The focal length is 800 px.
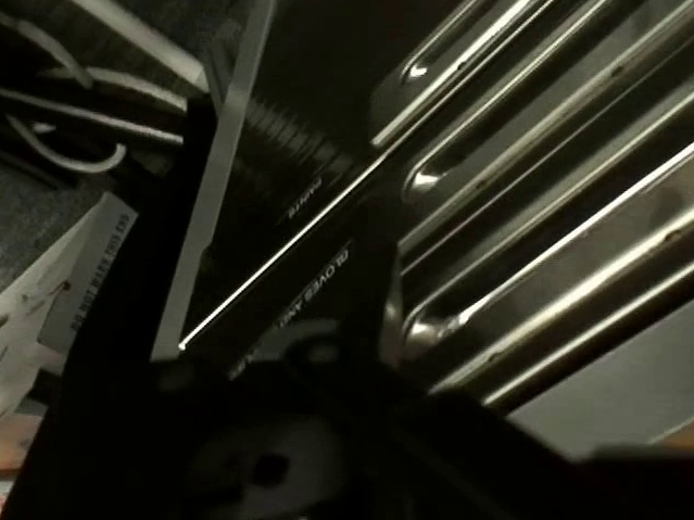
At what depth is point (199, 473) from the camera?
0.099 m

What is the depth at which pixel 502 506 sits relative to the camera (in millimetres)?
78

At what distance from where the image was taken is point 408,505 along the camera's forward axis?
9.6 cm

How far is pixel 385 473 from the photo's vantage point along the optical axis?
9.6 centimetres

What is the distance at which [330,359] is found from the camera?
0.377 feet

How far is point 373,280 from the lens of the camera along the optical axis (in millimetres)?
141

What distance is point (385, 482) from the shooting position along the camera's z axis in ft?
0.319

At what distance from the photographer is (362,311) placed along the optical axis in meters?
0.131

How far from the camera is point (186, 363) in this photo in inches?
4.46
